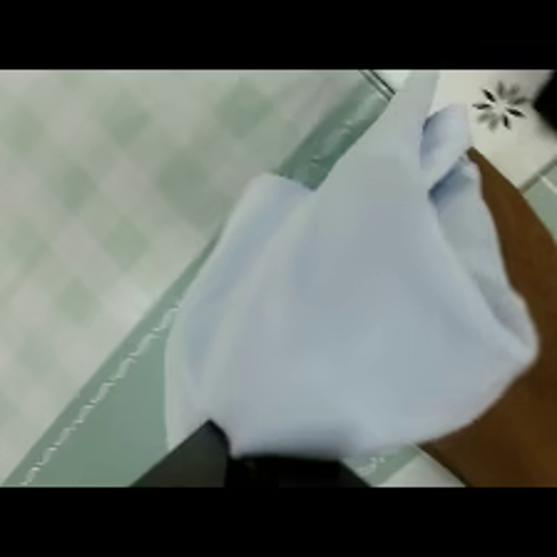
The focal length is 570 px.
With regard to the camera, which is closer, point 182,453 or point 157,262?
point 182,453

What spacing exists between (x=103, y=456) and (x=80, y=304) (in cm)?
16.5

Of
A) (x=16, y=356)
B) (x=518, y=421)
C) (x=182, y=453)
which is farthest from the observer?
(x=16, y=356)

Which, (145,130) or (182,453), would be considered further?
(145,130)

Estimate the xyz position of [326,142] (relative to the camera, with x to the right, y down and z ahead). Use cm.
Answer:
(7.2, -14.1, 48.4)

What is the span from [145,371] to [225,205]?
0.613ft

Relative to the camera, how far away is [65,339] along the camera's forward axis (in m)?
0.601

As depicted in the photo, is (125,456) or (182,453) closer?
(182,453)

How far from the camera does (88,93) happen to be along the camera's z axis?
55.4 cm

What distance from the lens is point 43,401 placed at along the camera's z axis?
623mm

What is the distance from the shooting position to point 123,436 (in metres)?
0.598

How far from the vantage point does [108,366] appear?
0.589m

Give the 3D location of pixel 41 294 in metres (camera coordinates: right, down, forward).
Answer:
(-0.213, -0.016, 0.604)

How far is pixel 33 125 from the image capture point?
22.89 inches

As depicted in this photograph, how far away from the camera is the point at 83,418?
0.610 metres

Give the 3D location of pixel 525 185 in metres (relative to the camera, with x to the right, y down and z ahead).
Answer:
(0.215, -0.094, 0.433)

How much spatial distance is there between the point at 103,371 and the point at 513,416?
385 mm

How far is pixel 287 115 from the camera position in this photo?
1.614ft

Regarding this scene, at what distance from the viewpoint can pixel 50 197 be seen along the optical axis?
58.5cm

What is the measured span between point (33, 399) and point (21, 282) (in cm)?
12.9

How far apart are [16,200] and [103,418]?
0.811 ft

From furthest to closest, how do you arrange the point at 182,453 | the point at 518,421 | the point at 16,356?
1. the point at 16,356
2. the point at 518,421
3. the point at 182,453
